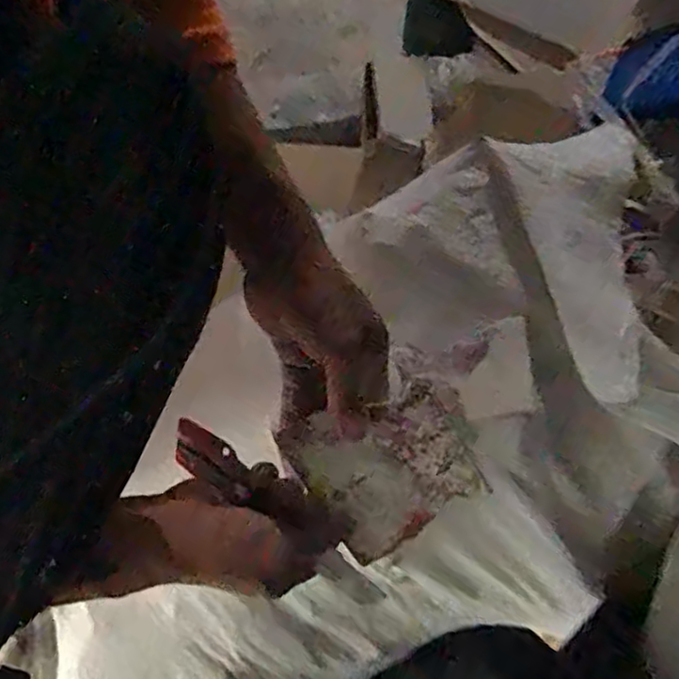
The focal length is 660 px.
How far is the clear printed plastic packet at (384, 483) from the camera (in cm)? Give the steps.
Endpoints: (308, 487), (456, 392)
Real size ≈ 12.0 cm
Apparent size = √((456 - 308)² + (487 - 392)²) = 176 px
Depth = focal length × real size / apparent size = 660 × 12.0 / 176 = 45.0 cm
